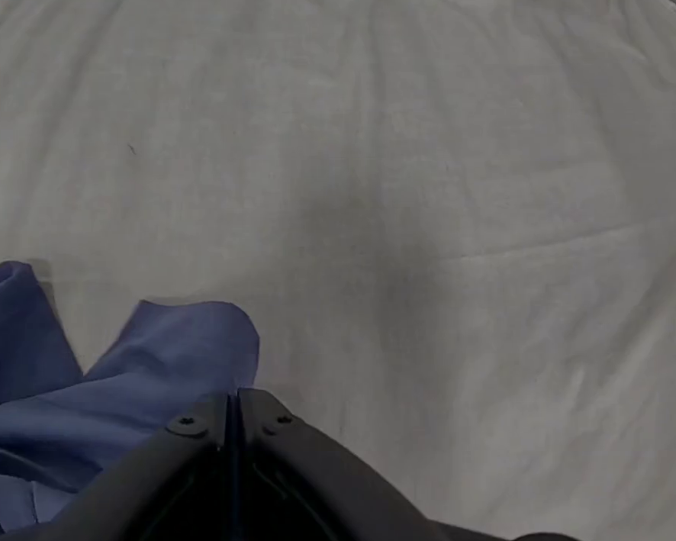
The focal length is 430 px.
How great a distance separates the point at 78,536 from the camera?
50 mm

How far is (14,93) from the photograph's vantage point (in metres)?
0.27

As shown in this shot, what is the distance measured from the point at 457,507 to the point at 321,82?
291mm

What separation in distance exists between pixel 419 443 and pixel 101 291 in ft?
0.64

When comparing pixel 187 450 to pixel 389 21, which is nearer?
pixel 187 450

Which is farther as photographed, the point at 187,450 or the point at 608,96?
the point at 608,96

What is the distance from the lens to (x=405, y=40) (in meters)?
0.34

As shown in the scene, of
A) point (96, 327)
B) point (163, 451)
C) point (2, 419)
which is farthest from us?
point (96, 327)

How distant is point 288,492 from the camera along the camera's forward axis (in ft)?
0.25

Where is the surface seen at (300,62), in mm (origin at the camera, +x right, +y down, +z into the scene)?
(-25, -163, 313)

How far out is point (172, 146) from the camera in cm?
26.7

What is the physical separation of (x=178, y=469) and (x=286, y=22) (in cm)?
36.4

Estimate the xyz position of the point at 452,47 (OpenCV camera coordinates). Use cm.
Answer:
(10.8, -18.6, 33.9)

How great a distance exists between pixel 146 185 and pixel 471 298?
0.21 meters

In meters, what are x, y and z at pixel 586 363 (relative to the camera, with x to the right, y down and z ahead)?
(0.152, 0.059, 0.239)

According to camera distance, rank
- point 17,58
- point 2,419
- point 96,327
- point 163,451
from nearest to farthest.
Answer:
point 163,451
point 2,419
point 96,327
point 17,58

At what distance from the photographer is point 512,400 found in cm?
22.8

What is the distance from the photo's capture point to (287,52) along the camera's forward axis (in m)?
0.32

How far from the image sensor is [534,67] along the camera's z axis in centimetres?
33.8

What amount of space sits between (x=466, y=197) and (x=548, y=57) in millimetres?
198

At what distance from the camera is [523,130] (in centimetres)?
30.5

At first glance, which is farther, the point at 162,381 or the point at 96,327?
the point at 96,327

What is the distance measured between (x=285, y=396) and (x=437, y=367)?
0.268ft
